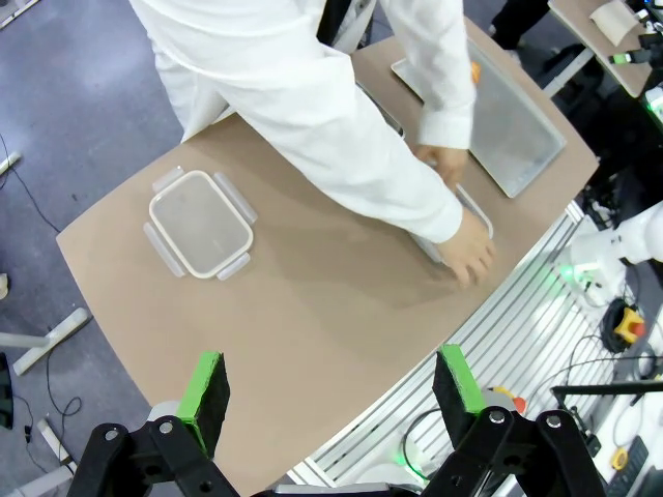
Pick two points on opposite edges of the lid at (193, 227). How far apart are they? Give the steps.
True size: about 12.9 cm
Edge pixels: (169, 246), (229, 201)
Size in the image = sqrt((229 - 169)^2 + (246 - 201)^2) = 75 px
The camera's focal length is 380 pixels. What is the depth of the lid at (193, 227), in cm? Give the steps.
Distance = focal length * true size / size in the image = 380 * 12.9 / 75 = 65.4 cm
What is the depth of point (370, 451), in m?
0.64
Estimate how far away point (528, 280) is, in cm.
77.2
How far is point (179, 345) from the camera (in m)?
0.56
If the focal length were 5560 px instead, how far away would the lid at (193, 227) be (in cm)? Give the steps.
Distance = focal length * true size / size in the image = 5560 * 12.9 / 75 = 956.3 cm
